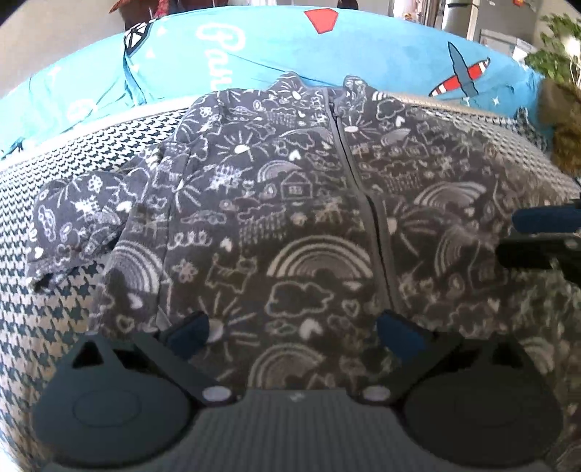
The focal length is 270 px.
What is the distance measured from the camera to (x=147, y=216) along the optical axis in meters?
0.18

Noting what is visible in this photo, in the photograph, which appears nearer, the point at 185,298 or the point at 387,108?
the point at 185,298

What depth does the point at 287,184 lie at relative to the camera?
0.22 metres

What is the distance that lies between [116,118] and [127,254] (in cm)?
36.1

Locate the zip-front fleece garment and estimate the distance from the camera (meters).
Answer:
(275, 224), 0.185 meters

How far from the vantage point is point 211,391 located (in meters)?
0.06

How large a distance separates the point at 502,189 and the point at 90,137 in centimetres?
56.9

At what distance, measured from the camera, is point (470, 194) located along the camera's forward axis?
0.697 feet

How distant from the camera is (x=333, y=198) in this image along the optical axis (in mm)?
202

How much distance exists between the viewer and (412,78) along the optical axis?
0.40m

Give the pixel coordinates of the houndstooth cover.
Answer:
(47, 305)

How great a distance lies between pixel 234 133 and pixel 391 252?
0.19 meters

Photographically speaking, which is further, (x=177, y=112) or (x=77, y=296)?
(x=177, y=112)

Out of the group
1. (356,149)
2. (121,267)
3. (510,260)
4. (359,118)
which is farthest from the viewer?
(359,118)

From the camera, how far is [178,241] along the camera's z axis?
17.5cm

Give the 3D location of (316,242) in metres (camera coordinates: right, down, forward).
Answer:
(0.013, -0.005, 0.178)

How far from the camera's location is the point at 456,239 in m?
0.17

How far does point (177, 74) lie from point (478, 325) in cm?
50.6

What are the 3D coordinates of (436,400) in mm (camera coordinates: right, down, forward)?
(34, 36, 52)

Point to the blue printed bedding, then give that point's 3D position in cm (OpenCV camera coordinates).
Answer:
[253, 54], at (-7.0, -31.8, 35.3)
